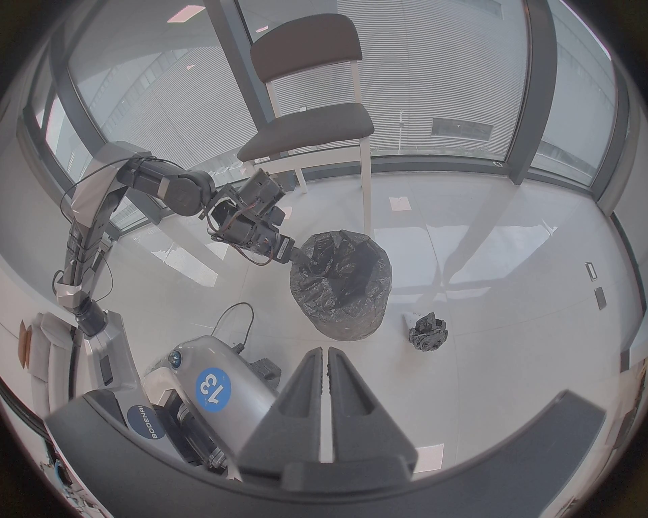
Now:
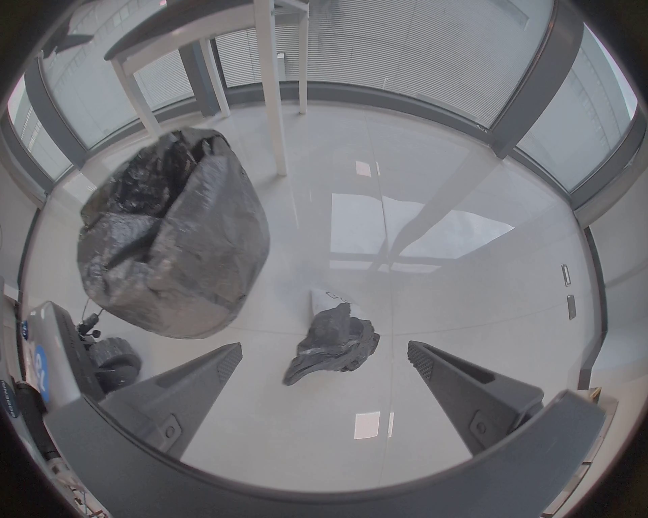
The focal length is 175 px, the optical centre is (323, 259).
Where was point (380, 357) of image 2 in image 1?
[448, 348]
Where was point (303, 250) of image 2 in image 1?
[393, 289]
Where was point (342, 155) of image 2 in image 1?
[402, 220]
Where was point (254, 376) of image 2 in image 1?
[374, 369]
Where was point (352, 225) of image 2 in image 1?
[419, 270]
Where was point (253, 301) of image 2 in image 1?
hidden
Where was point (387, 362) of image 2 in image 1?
[453, 351]
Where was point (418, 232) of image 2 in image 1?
[460, 267]
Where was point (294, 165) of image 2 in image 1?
[372, 231]
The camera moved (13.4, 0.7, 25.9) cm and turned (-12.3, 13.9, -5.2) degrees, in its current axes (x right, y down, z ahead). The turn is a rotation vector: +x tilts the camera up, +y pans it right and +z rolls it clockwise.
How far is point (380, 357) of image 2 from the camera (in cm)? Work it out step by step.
In image 1: (448, 348)
Lens distortion: too large to triangulate
Estimated depth ≈ 30.7 cm
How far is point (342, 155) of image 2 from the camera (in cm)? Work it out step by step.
In image 1: (402, 220)
Lens distortion: too large to triangulate
Estimated depth ≈ 48.2 cm
